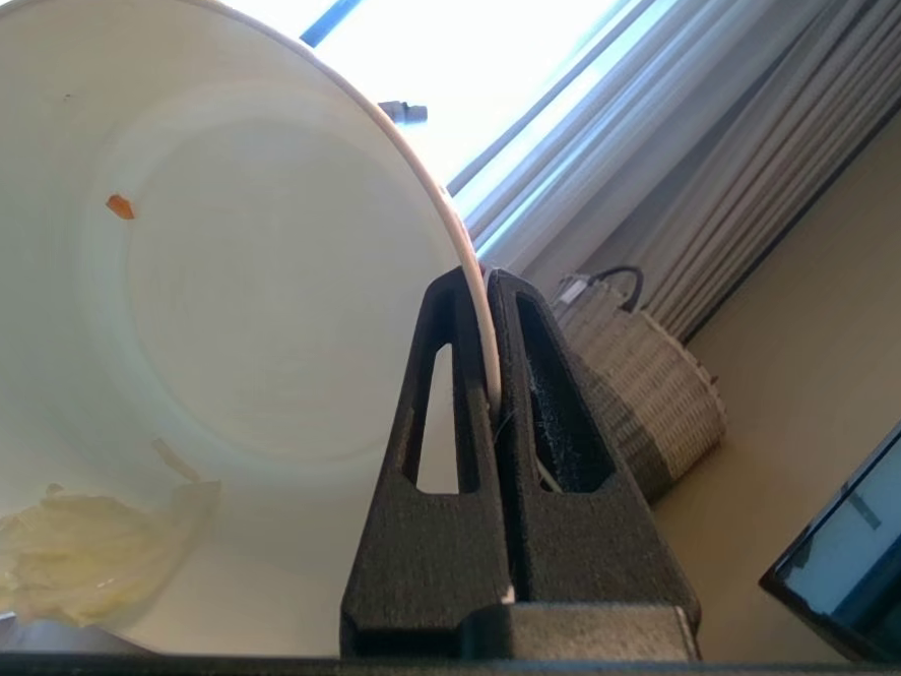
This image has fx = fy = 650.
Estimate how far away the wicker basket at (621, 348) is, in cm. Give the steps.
Physical size ≈ 43.5 cm
Endpoints: (574, 275), (695, 462)
Size in the image = √((695 - 574)² + (462 - 275)²) = 223 px
Depth = focal length × physical size / size in the image = 650 × 43.5 / 223 = 126.8 cm
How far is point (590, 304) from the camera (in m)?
1.311
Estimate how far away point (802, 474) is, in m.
1.133
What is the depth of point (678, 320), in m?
1.615
